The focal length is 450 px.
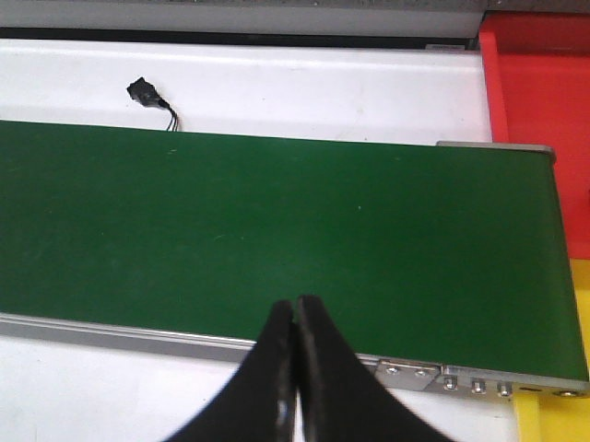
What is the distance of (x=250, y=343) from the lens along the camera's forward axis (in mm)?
260

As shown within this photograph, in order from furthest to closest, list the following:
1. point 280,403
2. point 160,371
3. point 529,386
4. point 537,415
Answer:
1. point 160,371
2. point 537,415
3. point 529,386
4. point 280,403

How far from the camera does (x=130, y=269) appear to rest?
11.31 inches

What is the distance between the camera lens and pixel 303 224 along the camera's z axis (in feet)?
0.960

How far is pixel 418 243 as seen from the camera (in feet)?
0.921

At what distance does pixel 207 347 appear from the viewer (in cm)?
27.4

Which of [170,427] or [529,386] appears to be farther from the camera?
[170,427]

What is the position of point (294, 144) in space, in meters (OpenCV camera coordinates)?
(0.002, -0.047, 0.323)

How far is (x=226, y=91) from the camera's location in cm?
45.3

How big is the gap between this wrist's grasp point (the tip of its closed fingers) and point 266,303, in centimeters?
15.6

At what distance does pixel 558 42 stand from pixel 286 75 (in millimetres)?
256

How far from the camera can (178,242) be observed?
29.3 centimetres

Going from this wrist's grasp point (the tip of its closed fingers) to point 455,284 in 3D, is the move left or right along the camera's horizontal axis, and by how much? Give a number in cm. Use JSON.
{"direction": "right", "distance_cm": 9.3}

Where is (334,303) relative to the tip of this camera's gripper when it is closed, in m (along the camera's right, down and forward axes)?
(0.022, 0.023, 0.150)

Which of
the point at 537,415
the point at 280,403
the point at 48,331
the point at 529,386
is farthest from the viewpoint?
the point at 48,331

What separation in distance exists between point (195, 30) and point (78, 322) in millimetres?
336

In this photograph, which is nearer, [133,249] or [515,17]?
[133,249]

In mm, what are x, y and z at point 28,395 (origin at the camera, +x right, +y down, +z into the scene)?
(-187, 131, 324)

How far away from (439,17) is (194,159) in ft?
0.913

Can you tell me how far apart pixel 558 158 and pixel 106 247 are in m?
0.358

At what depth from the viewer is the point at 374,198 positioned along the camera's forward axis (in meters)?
0.298

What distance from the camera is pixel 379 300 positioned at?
0.872 feet

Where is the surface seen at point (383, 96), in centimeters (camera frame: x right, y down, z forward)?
(8.8, -10.9, 43.4)

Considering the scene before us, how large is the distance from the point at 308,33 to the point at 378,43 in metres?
0.073

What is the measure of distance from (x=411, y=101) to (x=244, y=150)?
0.617ft

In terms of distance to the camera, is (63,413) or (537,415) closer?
(537,415)

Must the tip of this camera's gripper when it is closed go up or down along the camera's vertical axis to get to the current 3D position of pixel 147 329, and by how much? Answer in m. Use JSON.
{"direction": "down", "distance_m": 0.038}
